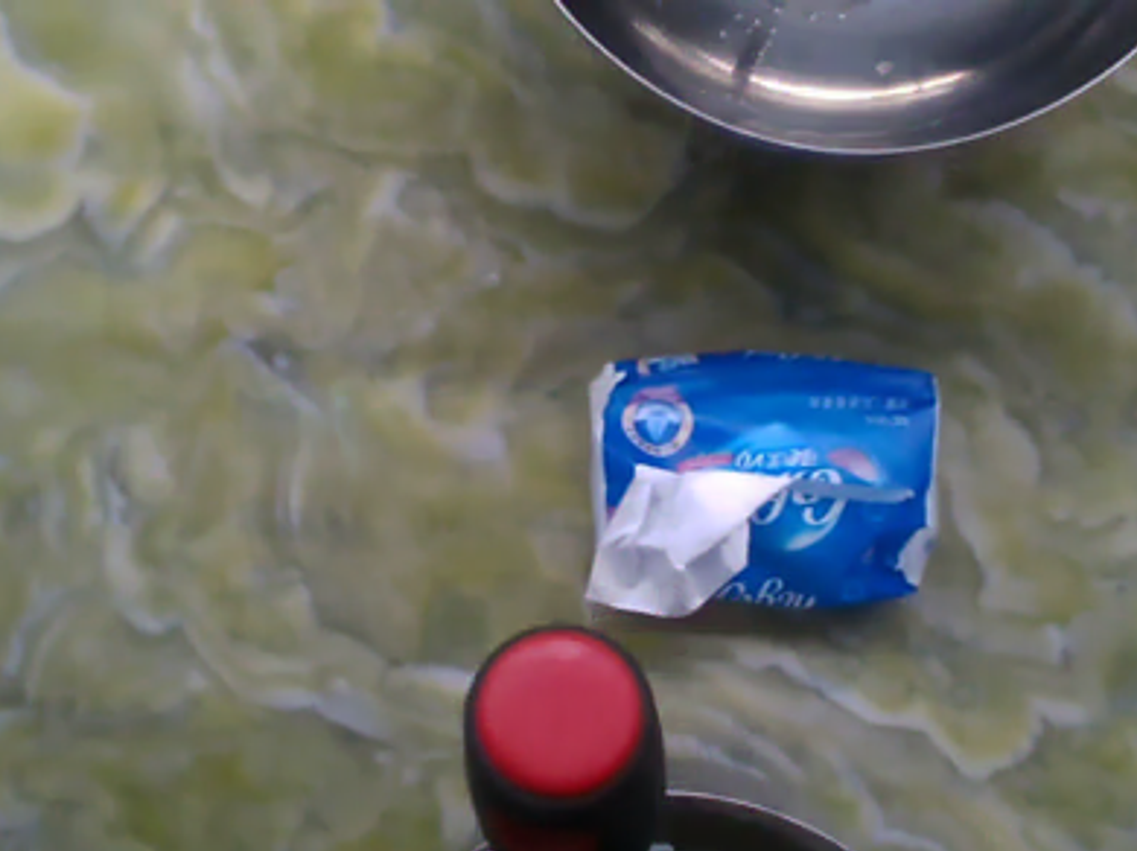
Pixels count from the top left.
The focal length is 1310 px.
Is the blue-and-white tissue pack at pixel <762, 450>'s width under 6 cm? no
